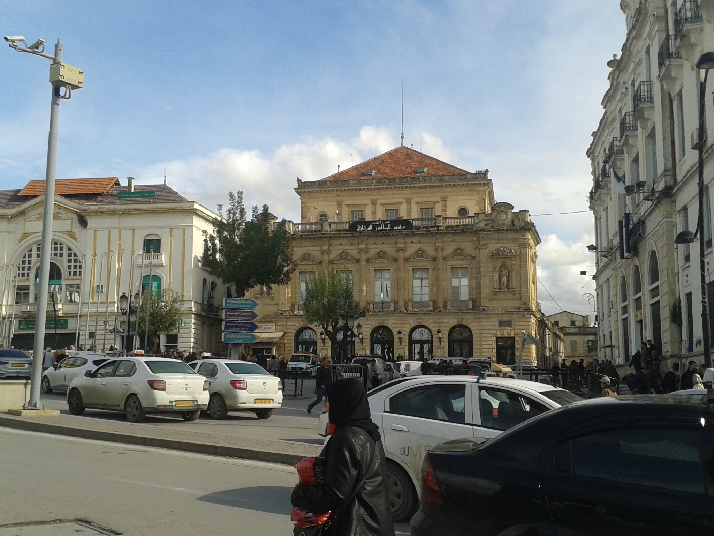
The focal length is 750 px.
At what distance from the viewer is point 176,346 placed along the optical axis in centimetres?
5531

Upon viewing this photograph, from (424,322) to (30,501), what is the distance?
49821 millimetres

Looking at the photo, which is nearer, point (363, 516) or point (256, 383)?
point (363, 516)

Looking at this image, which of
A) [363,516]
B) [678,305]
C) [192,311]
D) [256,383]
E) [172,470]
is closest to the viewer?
[363,516]

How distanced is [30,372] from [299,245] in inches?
1306

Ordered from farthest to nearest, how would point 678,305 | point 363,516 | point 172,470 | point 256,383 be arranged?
point 678,305, point 256,383, point 172,470, point 363,516

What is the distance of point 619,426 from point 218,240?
42709mm

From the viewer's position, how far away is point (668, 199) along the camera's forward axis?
29.4 metres

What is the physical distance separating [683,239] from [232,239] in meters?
26.3

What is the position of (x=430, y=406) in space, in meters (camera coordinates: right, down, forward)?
(0.80, 1.52, 8.32)

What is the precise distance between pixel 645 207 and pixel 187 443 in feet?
88.2

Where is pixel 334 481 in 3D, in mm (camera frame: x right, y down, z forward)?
(-120, 1144, 4042)

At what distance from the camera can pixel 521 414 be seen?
7.97 m

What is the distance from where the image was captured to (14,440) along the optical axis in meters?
13.7

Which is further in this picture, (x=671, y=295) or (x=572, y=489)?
(x=671, y=295)

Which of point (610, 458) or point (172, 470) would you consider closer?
point (610, 458)

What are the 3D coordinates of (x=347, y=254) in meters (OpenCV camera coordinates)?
(-0.79, -1.08, 59.02)

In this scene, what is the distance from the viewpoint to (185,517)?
25.3 ft

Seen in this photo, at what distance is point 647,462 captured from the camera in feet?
14.1

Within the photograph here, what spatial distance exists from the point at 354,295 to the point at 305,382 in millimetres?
18665

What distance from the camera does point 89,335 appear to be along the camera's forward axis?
55.5 meters

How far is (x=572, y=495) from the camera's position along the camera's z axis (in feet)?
14.3

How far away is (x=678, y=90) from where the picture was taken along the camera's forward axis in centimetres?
2887
